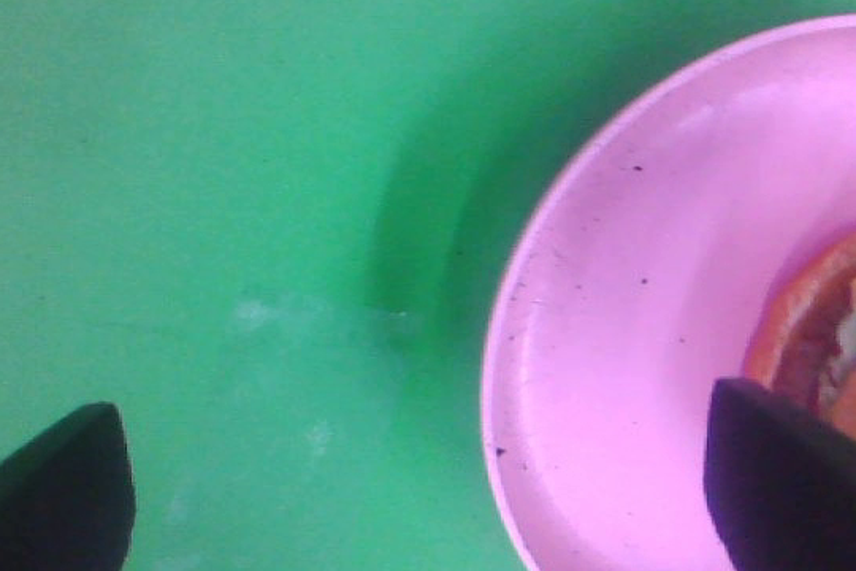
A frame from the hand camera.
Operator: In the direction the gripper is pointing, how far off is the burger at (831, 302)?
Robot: Looks like 11.2 cm.
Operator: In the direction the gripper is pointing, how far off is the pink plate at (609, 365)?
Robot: Looks like 11.3 cm.
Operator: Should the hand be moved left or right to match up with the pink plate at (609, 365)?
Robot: Right, I think.
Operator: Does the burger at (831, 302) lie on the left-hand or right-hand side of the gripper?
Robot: Hmm, right.
